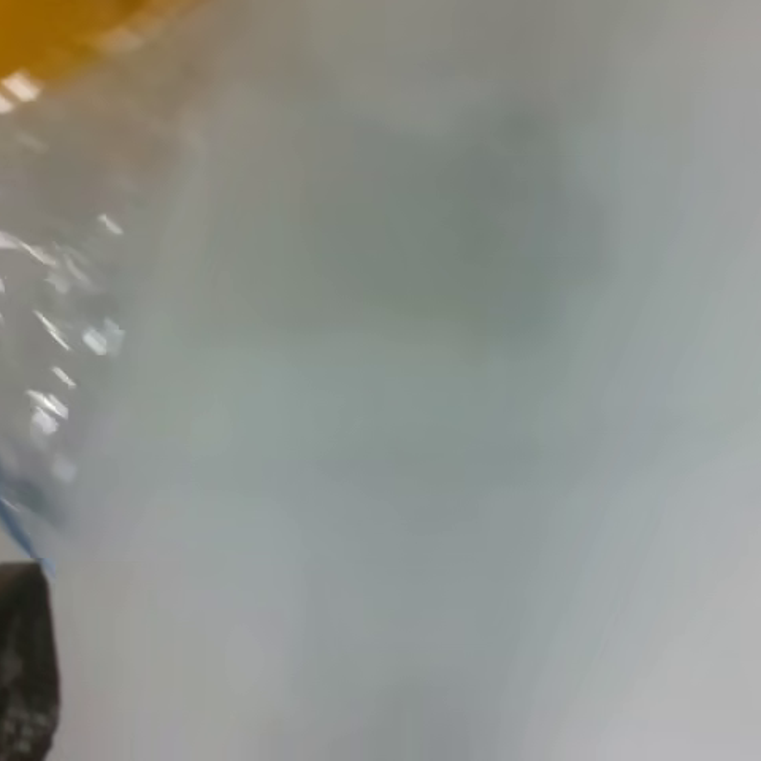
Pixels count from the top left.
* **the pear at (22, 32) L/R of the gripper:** Left
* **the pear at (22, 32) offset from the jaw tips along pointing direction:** 0.20 metres
